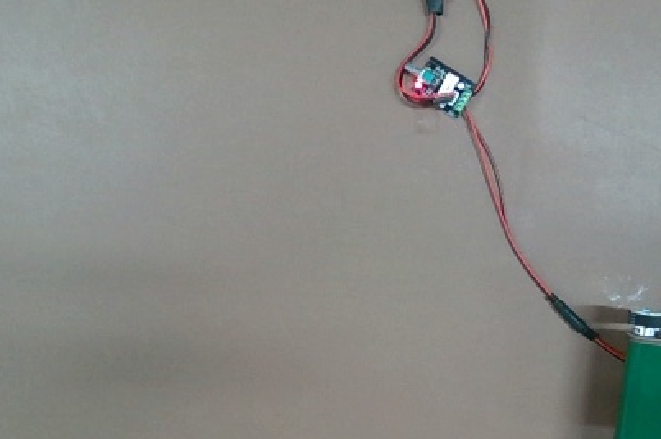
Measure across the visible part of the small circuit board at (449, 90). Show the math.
Actual size ≈ 5.1 cm
Edge pixels: (419, 72), (468, 102)
Apparent size = √((468 − 419)² + (102 − 72)²) = 57 px
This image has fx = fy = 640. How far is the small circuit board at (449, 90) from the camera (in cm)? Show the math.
Depth = focal length × actual size / apparent size = 640 × 5.1 / 57 = 57.3 cm
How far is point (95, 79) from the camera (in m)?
0.571
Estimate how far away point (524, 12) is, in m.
0.566
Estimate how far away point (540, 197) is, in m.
0.587
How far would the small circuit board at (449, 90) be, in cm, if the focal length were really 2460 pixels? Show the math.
Depth = focal length × actual size / apparent size = 2460 × 5.1 / 57 = 220.1 cm
